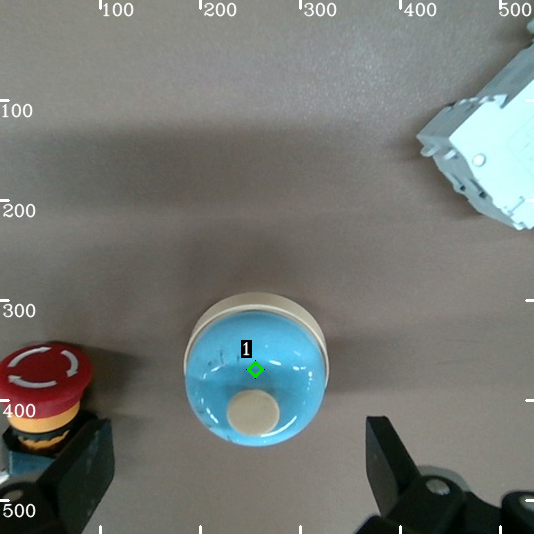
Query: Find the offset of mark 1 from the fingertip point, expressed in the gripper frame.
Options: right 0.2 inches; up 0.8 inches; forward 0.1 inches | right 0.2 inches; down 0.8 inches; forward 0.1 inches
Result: right 0.2 inches; up 0.8 inches; forward 0.1 inches
